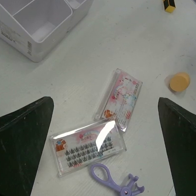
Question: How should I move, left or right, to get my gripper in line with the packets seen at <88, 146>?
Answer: left

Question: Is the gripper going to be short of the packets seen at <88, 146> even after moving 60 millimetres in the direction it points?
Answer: no

